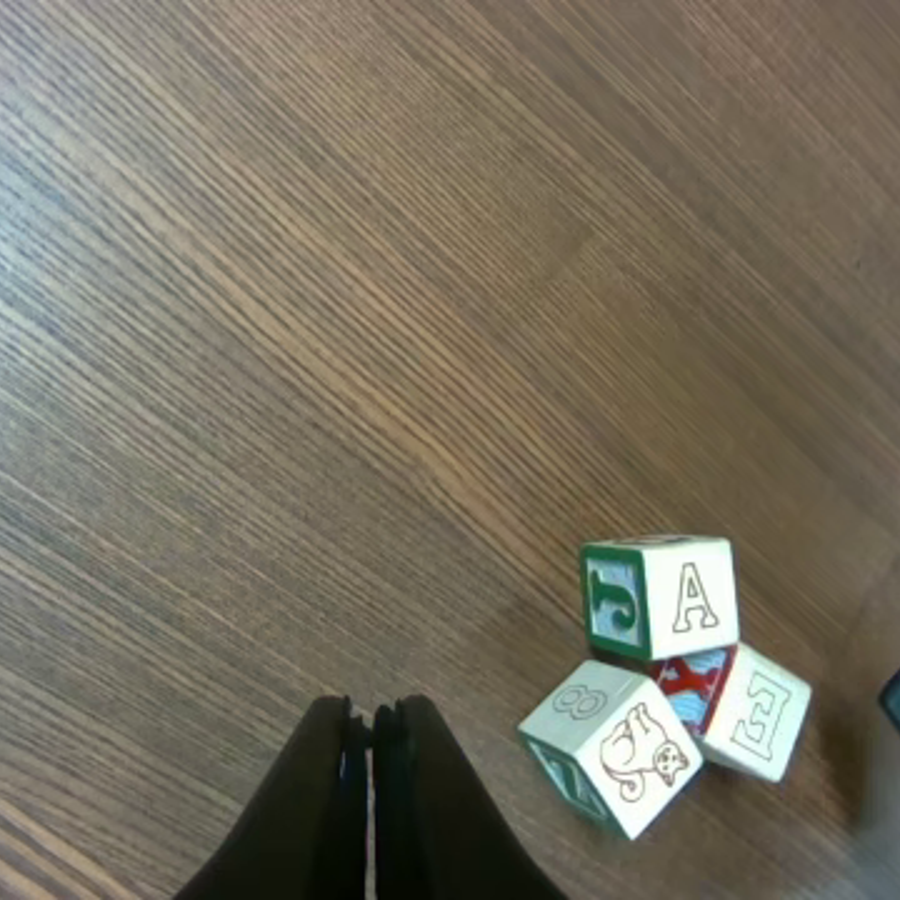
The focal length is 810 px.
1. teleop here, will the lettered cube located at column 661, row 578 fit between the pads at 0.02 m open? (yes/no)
No
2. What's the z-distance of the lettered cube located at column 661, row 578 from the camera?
From the viewpoint of this photo, the lettered cube located at column 661, row 578 is 21.5 cm away.
